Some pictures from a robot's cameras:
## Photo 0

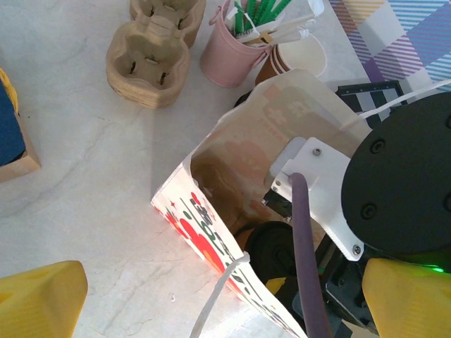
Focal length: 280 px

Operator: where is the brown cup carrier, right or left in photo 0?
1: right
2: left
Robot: 2
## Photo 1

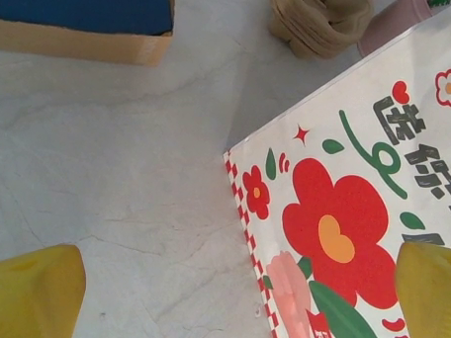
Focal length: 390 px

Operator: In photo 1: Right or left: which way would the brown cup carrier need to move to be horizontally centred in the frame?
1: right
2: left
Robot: 2
